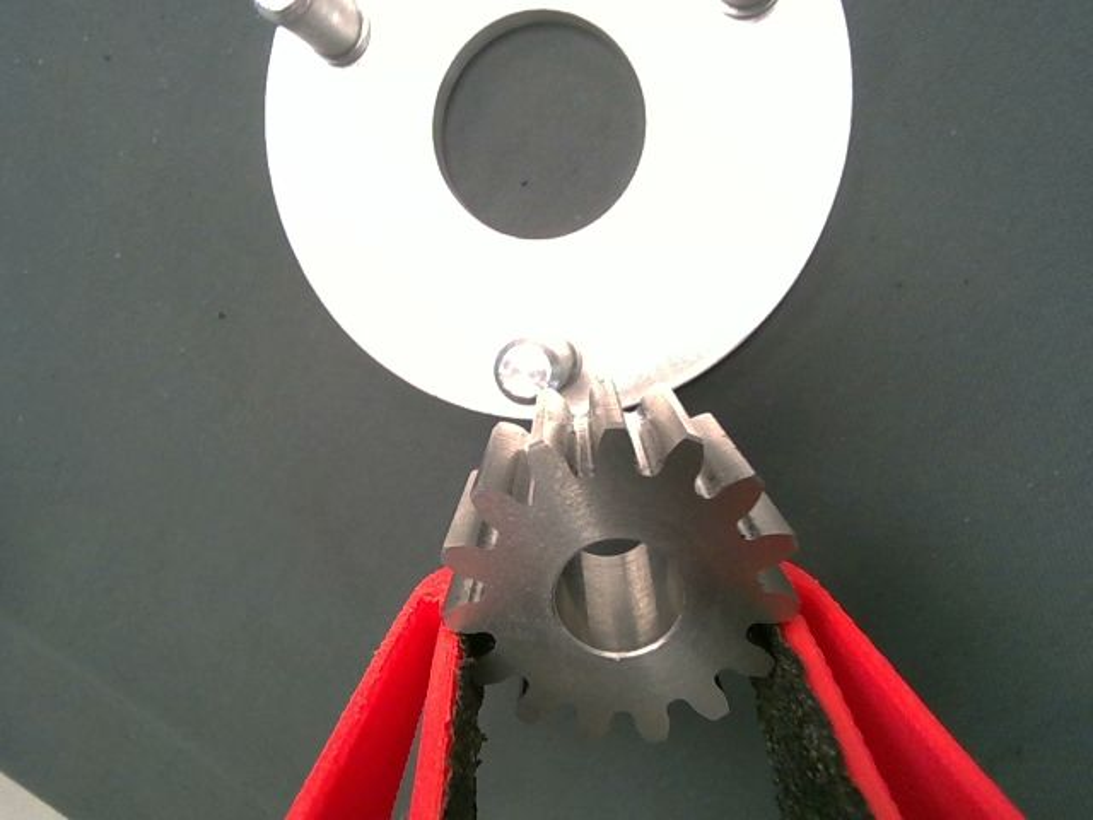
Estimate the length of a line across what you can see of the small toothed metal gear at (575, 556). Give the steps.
Actual span ≈ 4.0 cm
Edges: (445, 546), (780, 574)
Apparent span = √((780 − 445)² + (574 − 546)²) = 336 px
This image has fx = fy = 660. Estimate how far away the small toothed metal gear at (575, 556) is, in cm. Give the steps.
Depth = focal length × actual span / apparent span = 660 × 4.0 / 336 = 7.9 cm
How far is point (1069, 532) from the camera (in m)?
0.161
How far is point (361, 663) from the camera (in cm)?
19.7
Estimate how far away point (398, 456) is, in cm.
18.4
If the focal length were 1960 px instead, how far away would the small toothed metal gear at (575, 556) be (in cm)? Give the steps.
Depth = focal length × actual span / apparent span = 1960 × 4.0 / 336 = 23.3 cm
